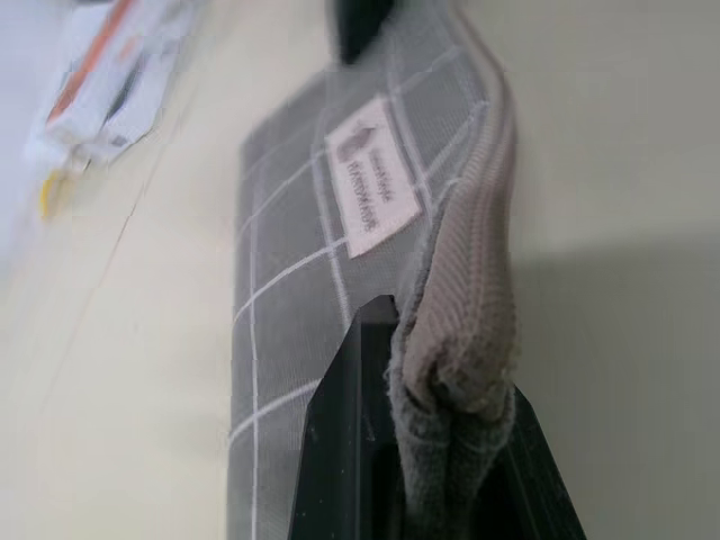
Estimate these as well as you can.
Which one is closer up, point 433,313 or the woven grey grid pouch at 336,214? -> point 433,313
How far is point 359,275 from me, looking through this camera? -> 11 centimeters
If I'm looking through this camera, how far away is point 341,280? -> 12 centimeters
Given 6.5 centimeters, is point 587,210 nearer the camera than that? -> no
